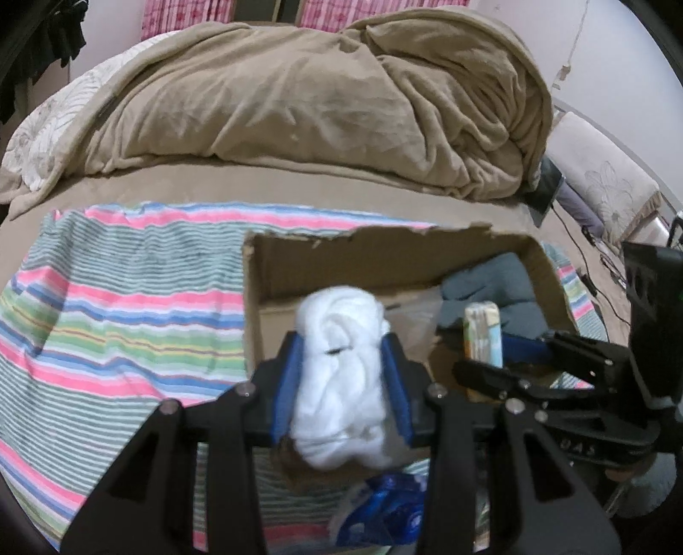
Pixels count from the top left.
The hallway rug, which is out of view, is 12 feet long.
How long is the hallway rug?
The hallway rug is 12 feet long.
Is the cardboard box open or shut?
The cardboard box is open.
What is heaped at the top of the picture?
It is a thick beige blanket.
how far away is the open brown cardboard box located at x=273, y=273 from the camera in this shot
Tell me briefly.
16.6 cm from the camera.
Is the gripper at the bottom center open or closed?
Closed around something white
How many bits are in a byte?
Eight bits
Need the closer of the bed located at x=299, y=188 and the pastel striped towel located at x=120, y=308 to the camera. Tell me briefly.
I'd say the pastel striped towel.
